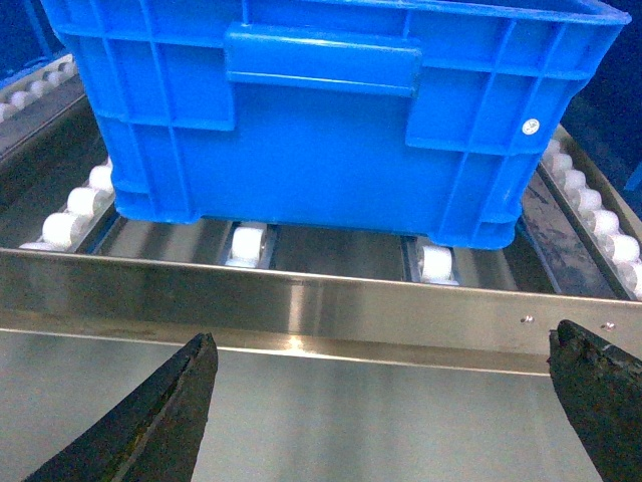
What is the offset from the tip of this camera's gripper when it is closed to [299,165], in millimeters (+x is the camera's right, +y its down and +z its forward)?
(-29, -78, 163)

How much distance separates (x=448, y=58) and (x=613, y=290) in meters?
0.224

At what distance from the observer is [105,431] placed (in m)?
0.067

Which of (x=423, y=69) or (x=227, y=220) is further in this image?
(x=227, y=220)

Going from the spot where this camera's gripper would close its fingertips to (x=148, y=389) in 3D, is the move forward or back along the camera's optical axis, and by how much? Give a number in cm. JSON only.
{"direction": "back", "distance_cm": 2.5}

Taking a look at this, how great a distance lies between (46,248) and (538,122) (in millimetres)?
351

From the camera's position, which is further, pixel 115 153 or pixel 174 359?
pixel 115 153

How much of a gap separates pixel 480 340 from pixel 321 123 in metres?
0.197

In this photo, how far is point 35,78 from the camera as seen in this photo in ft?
1.808

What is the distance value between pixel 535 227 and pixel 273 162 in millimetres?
245

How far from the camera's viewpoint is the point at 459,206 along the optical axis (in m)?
0.287

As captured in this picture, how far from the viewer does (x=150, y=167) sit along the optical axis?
274mm

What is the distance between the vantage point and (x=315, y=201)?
0.939ft

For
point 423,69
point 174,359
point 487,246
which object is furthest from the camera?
point 487,246

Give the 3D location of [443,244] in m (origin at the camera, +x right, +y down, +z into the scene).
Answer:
(0.089, -0.003, 0.308)

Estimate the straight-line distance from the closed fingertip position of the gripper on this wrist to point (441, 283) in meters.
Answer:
0.214

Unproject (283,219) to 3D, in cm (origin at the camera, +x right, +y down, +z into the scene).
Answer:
(-3.5, -2.2, 30.3)

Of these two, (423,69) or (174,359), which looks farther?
(423,69)

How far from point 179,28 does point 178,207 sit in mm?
125

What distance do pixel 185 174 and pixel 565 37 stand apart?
0.245m

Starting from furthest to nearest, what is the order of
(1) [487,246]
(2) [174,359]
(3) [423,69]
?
1. (1) [487,246]
2. (3) [423,69]
3. (2) [174,359]

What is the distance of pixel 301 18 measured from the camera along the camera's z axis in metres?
0.211

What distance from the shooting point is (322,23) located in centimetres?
21.3

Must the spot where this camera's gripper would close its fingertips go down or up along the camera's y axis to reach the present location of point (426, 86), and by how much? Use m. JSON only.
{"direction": "up", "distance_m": 0.116}

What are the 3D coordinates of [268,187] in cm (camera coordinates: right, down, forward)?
(-4.3, -4.3, 28.2)

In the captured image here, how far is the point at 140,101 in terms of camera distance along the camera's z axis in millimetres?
244

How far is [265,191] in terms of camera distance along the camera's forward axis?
284 millimetres
